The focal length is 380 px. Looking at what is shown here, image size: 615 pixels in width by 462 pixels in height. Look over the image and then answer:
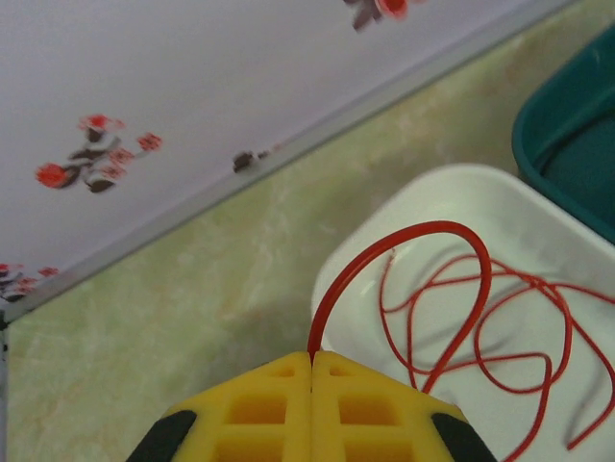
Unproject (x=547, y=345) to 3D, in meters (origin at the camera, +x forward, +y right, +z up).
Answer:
(0.253, 0.162, -0.077)

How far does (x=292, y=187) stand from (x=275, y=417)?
0.31 metres

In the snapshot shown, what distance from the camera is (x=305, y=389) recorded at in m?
0.07

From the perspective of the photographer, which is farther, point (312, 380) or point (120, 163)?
point (120, 163)

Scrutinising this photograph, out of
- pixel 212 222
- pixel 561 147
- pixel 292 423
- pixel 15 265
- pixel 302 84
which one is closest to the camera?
pixel 292 423

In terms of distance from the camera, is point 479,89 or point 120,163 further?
point 120,163

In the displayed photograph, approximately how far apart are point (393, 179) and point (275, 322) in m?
0.16

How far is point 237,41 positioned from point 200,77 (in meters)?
0.04

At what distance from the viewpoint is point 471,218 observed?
290 millimetres

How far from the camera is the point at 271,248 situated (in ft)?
1.17

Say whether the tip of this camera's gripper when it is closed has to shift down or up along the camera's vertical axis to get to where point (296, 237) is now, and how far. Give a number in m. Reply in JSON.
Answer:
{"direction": "up", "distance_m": 0.024}

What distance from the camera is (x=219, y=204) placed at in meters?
0.40

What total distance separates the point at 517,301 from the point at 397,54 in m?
0.25

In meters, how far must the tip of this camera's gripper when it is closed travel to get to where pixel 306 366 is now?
0.01

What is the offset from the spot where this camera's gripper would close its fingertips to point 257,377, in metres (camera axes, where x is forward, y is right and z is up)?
(-0.019, -0.011, 0.000)

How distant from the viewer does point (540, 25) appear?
0.34 m

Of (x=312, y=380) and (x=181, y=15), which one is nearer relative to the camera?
(x=312, y=380)

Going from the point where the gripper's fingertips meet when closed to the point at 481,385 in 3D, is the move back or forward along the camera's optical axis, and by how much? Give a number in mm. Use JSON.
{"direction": "forward", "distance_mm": 164}

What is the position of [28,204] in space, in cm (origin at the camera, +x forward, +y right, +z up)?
(36.3, -27.1, 2.5)

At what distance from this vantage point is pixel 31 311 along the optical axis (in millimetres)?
454

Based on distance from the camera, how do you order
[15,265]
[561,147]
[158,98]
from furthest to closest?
[15,265]
[158,98]
[561,147]

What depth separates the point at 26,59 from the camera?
0.26 metres

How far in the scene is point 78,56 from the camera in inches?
10.49

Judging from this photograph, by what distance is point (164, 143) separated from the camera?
35.9cm

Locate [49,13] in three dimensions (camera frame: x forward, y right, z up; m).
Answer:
(0.240, -0.166, 0.139)

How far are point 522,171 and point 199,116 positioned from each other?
0.27m

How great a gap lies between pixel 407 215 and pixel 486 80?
6.40 inches
